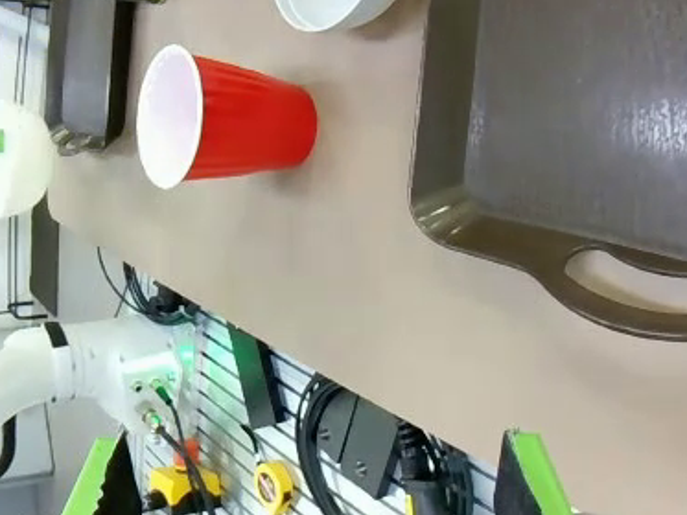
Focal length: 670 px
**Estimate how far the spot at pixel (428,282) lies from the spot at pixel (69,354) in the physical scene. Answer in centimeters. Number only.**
66.2

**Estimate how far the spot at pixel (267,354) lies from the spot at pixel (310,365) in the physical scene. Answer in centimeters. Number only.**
31.5

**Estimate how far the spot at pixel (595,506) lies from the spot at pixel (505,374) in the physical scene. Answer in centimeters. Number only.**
9.1

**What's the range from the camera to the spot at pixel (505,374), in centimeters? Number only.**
36.6

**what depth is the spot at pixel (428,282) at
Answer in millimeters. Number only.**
410

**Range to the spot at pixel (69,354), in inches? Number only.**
34.9

